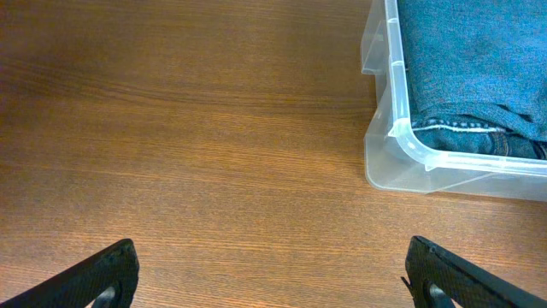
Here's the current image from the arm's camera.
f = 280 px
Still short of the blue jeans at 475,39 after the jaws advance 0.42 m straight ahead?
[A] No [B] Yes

[A] No

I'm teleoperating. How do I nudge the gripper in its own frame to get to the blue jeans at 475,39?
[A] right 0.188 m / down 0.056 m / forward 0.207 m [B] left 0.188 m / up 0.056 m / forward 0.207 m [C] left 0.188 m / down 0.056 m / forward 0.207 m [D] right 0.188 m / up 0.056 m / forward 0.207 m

[D] right 0.188 m / up 0.056 m / forward 0.207 m

